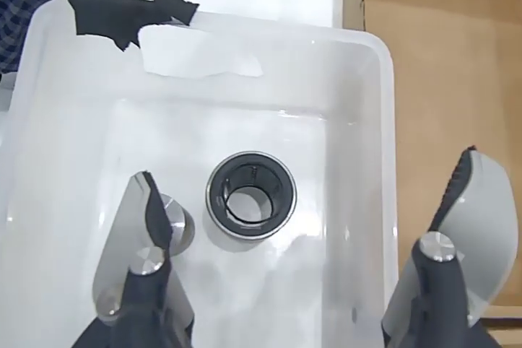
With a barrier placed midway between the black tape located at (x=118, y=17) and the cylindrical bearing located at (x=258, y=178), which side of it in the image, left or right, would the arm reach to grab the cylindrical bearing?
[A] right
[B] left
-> A
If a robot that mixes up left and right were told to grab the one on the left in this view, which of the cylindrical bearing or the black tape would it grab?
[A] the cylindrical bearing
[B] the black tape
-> A
